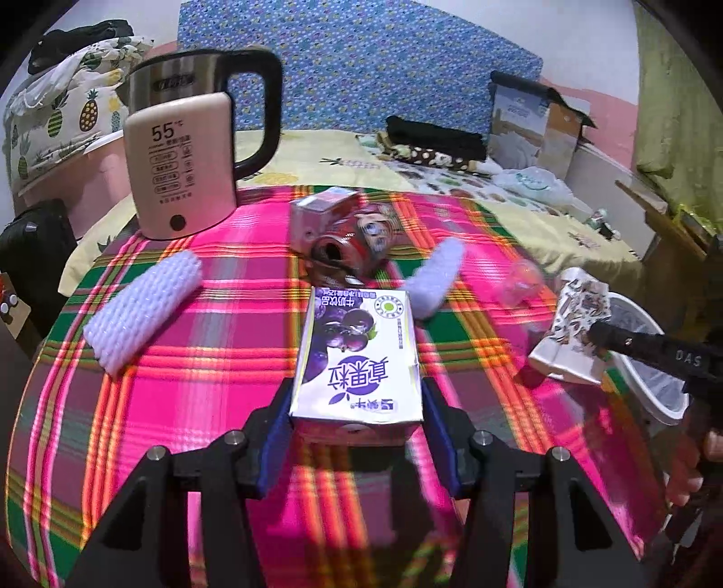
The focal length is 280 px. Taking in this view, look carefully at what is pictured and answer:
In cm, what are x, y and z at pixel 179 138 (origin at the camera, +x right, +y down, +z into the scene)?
(-17.7, -17.3, 19.4)

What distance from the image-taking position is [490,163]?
38.25 inches

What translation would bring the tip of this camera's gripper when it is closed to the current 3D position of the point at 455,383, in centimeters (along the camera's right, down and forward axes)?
(6.7, 1.4, 4.8)

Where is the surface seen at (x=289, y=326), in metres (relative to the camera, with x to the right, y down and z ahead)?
(-0.048, 0.010, 0.196)

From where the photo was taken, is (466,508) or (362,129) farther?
(362,129)

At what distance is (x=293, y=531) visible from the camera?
101 millimetres

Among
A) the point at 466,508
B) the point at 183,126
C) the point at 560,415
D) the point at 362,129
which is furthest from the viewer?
the point at 362,129

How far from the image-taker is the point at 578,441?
144 millimetres

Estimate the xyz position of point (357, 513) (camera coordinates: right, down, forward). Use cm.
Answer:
(0.0, 10.0, 11.3)

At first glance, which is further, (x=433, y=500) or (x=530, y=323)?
(x=530, y=323)

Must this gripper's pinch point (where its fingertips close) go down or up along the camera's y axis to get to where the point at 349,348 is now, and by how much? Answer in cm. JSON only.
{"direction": "up", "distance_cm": 2.0}

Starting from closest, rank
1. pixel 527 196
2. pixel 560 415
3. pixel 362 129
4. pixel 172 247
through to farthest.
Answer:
1. pixel 560 415
2. pixel 172 247
3. pixel 527 196
4. pixel 362 129

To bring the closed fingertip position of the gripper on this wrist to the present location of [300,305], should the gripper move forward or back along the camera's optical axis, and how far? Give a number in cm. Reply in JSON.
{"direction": "forward", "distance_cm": 8.1}

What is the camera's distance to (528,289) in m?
0.237

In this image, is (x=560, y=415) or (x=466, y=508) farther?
(x=560, y=415)

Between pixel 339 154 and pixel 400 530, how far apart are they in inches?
41.64

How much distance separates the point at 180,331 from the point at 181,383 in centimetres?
4.6

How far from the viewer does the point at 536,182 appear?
875 millimetres

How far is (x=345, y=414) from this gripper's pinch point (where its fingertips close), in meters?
0.036

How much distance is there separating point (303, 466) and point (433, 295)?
143 mm

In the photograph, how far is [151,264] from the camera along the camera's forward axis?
0.223 meters

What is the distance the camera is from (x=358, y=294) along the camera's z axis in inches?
5.36

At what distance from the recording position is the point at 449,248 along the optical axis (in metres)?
0.247

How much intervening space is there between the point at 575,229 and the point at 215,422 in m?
1.140

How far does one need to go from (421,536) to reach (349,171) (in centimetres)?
81.4

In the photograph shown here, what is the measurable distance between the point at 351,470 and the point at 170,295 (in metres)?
0.170

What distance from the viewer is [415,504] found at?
118 millimetres
